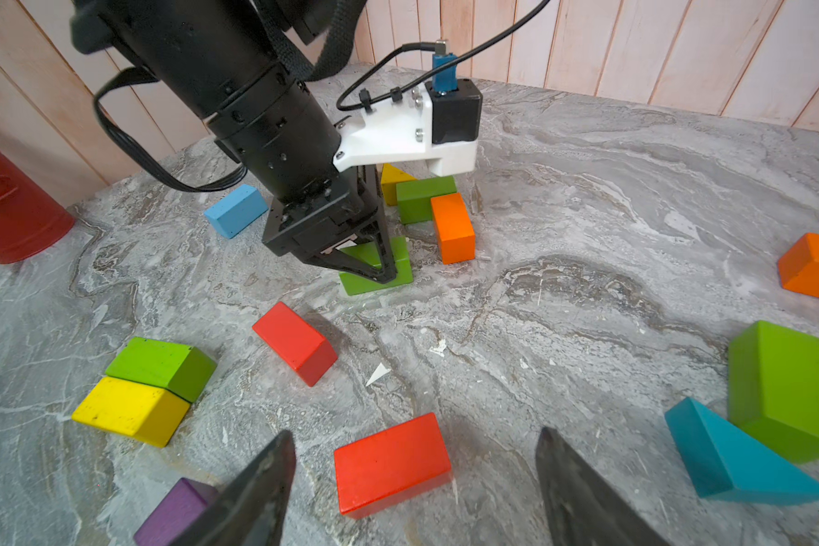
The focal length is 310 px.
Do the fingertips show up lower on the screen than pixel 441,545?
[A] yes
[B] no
B
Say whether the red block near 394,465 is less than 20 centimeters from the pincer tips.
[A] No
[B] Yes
B
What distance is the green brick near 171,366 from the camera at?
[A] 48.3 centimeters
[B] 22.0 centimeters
B
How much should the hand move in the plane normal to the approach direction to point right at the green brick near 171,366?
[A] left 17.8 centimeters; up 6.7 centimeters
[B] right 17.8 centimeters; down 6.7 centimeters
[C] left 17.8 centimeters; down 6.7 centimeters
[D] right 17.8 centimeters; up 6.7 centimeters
C
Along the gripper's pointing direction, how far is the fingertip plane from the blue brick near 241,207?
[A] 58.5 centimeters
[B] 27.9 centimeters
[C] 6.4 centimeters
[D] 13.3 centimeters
B
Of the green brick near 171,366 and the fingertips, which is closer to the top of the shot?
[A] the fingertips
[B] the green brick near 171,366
B
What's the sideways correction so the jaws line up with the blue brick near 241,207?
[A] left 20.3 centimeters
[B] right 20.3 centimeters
A
